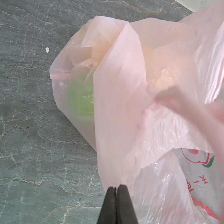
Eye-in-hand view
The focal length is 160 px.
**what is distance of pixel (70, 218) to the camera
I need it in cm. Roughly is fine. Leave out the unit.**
22

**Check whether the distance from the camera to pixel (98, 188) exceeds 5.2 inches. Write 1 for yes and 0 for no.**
1

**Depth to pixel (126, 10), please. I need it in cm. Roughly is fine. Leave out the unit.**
38

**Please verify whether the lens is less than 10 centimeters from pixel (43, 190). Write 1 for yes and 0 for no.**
0

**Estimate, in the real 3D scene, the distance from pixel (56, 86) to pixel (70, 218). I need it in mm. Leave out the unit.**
183

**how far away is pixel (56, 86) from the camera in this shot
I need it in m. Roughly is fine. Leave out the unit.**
0.27

